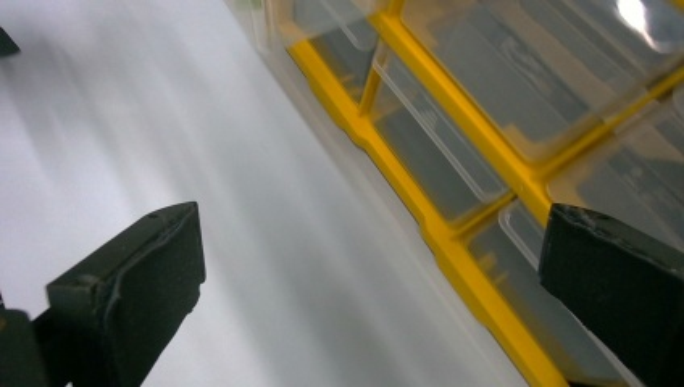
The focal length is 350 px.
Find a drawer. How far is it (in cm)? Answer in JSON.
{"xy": [473, 181], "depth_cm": 19.6}
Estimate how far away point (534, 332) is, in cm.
22.8
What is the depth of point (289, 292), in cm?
24.9
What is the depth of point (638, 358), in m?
0.067
